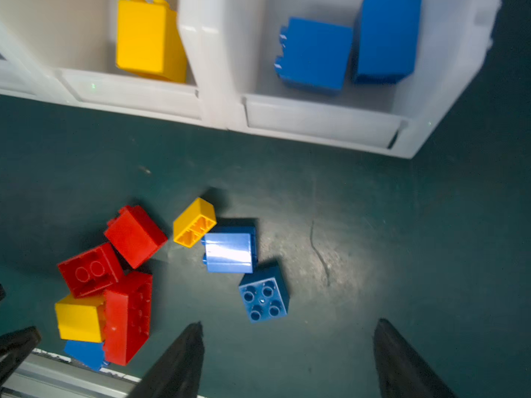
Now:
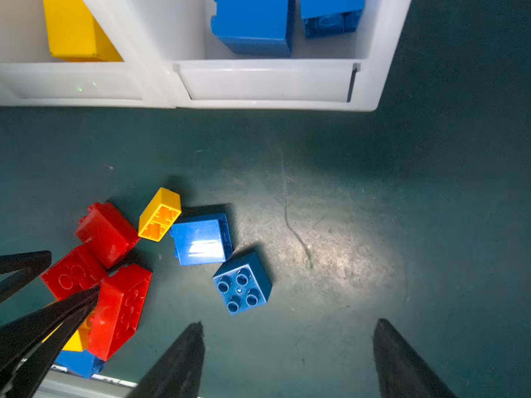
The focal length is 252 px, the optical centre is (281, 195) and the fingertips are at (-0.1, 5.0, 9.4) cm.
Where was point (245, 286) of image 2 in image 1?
[270, 298]
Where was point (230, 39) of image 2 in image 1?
[290, 80]
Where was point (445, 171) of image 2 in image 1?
[458, 214]
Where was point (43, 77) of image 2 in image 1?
[109, 86]
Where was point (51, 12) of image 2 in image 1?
[126, 27]
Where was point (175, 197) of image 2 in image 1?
[210, 208]
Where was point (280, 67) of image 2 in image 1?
[337, 113]
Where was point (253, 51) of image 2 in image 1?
[304, 90]
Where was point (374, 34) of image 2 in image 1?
[427, 101]
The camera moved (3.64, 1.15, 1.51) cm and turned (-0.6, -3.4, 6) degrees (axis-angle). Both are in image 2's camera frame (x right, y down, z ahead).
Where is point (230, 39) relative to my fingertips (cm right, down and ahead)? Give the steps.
In image 1: (290, 80)
Lens distortion: small
Without the rotation = (290, 80) rotated by (0.6, 3.4, -6) degrees = (293, 75)
Disparity in x = 293 - 230 = 63 px
Pixels from centre = 293 - 281 = 12 px
Depth = (focal length * move right - pixels from centre * move ahead) / disparity = (252 * 3.64 - 12 * 1.51) / 63 = (917.28 - 18.12) / 63 = 899.16 / 63 = 14.3 cm
Right of the camera: about -2.9 cm
Down from the camera: about -8.3 cm
From the fingertips = (right, down, depth) - fingertips = (-2.9, -8.3, 14.3) - (-0.1, 5.0, 9.4) = (-2.8, -13.3, 4.9) cm
If I closed now, would that point be between the fingertips? no
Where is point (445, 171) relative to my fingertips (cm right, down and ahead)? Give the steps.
In image 1: (458, 214)
Lens distortion: small
Without the rotation = (458, 214) rotated by (0.6, 3.4, -6) degrees = (482, 192)
Disparity in x = 482 - 445 = 37 px
Pixels from centre = 482 - 281 = 201 px
Depth = (focal length * move right - pixels from centre * move ahead) / disparity = (252 * 3.64 - 201 * 1.51) / 37 = (917.28 - 303.51) / 37 = 613.77 / 37 = 16.6 cm
Right of the camera: about 10.8 cm
Down from the camera: about -1.4 cm
From the fingertips = (right, down, depth) - fingertips = (10.8, -1.4, 16.6) - (-0.1, 5.0, 9.4) = (10.9, -6.4, 7.2) cm
If I closed now, would that point be between the fingertips? no
